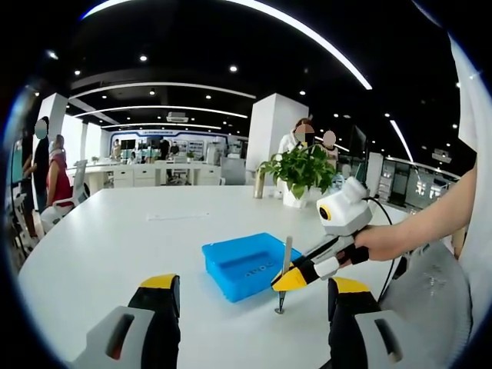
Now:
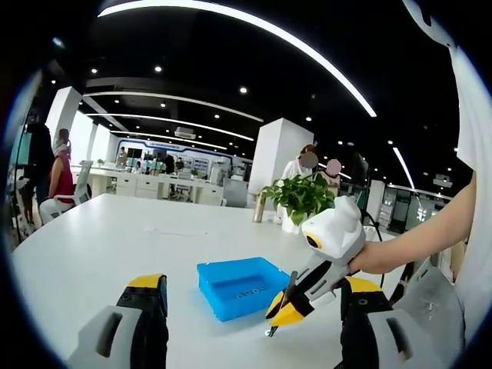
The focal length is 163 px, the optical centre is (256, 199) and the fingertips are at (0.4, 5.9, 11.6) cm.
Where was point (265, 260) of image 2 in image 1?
[270, 236]
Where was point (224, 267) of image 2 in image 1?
[230, 246]
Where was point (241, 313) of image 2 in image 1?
[250, 292]
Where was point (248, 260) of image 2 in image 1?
[253, 236]
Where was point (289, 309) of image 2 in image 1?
[297, 286]
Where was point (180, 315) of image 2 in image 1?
[190, 301]
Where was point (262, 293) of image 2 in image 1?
[269, 269]
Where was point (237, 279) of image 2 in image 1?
[244, 257]
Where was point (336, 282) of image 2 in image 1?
[341, 249]
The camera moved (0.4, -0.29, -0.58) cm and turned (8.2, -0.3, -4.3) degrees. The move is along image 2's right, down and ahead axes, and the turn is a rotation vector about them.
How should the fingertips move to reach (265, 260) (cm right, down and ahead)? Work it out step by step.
Match in image 1: (270, 236)
Lens distortion: small
Corrected for the turn = (270, 236) rotated by (-8.2, 0.3, 4.3) degrees = (268, 263)
Shift in x = 268 - 265 = 3 px, too small to triangulate
Depth ≈ 36.9 cm
Right of the camera ≈ 2.1 cm
Down from the camera ≈ 14.6 cm
Offset = (right, down, depth) - fingertips = (2.1, 14.6, 36.9) - (0.4, 5.9, 11.6) = (1.7, 8.7, 25.3) cm
If I closed now, would that point be between the fingertips? no
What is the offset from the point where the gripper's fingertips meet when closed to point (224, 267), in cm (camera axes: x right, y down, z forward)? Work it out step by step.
Match in image 1: (230, 246)
Lens distortion: small
Corrected for the turn = (230, 246) rotated by (-8.2, 0.3, 4.3) degrees = (225, 270)
Shift in y = 270 - 267 = 3 px, too small to triangulate
Depth ≈ 31.9 cm
Right of the camera ≈ -6.7 cm
Down from the camera ≈ 14.2 cm
Offset = (right, down, depth) - fingertips = (-6.7, 14.2, 31.9) - (0.4, 5.9, 11.6) = (-7.1, 8.3, 20.3) cm
If I closed now, would that point be between the fingertips? no
